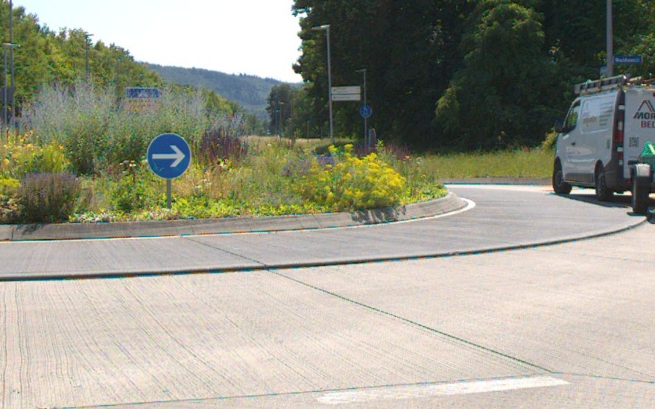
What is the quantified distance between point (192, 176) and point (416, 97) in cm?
4544

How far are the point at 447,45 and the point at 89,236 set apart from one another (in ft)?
163

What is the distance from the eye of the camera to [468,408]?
256 inches

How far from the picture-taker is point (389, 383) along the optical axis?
731 cm

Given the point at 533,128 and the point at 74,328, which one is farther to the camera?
the point at 533,128

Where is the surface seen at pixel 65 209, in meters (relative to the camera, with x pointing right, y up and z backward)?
(-3.25, -0.06, -14.89)

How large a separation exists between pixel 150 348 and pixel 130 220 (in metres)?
6.91

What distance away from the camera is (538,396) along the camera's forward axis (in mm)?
6907

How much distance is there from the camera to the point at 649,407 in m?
6.51

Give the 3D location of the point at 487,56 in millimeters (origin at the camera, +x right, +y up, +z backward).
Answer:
(7339, 6443, -54839)

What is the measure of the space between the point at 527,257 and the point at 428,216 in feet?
14.9

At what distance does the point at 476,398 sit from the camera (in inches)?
264

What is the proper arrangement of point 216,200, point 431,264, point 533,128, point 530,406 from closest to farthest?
point 530,406 → point 431,264 → point 216,200 → point 533,128

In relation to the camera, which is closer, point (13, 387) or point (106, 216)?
point (13, 387)

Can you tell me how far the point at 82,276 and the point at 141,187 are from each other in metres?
4.57

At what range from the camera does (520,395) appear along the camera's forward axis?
6836mm

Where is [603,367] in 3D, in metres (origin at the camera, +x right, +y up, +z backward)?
(1.73, -0.97, -7.59)

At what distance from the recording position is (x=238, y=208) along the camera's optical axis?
626 inches

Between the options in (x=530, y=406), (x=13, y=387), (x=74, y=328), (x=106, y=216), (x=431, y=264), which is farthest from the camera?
(x=106, y=216)

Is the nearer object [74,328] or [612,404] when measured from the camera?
[612,404]

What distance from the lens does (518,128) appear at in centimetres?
5503

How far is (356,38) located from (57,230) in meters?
49.8

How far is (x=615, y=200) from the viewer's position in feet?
69.7
